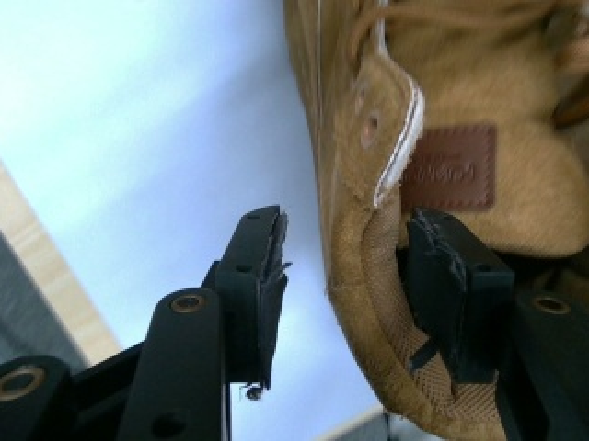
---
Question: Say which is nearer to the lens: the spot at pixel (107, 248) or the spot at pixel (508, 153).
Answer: The spot at pixel (508, 153).

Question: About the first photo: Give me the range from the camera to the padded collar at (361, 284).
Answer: Its depth is about 4.2 inches.

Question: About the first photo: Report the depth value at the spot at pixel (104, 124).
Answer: It's 9.4 inches away.

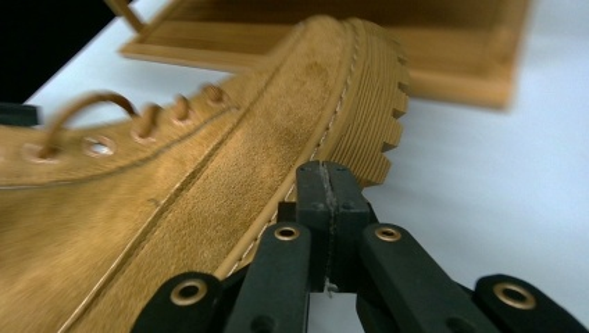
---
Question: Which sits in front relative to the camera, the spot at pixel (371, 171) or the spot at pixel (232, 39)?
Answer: It's the spot at pixel (371, 171).

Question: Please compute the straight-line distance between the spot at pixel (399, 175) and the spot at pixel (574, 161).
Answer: It's about 3.9 inches.

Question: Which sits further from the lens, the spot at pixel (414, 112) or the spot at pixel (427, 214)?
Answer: The spot at pixel (414, 112) is farther.

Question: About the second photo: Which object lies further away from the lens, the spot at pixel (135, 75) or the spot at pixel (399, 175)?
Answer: It would be the spot at pixel (135, 75).

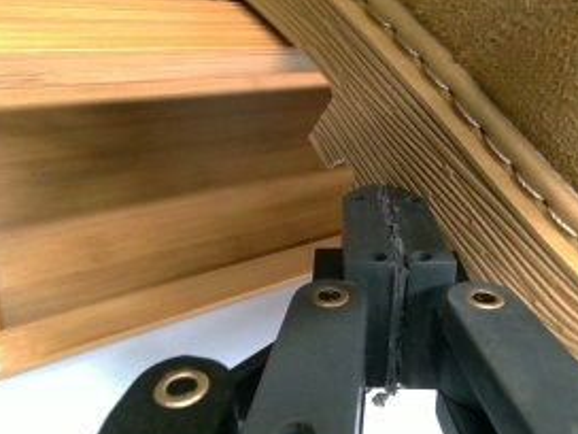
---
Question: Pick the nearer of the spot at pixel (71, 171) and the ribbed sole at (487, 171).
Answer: The ribbed sole at (487, 171) is closest.

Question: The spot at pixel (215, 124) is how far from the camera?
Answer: Roughly 14.2 inches from the viewpoint.

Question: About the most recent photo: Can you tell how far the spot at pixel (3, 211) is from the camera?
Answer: It's 10.9 inches away.

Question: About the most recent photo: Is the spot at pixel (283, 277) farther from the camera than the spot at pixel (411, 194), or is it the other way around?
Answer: The spot at pixel (283, 277).

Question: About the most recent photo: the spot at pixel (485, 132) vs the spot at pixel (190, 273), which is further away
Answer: I'd go with the spot at pixel (190, 273).

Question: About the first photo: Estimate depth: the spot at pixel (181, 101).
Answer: It's about 9.2 inches away.

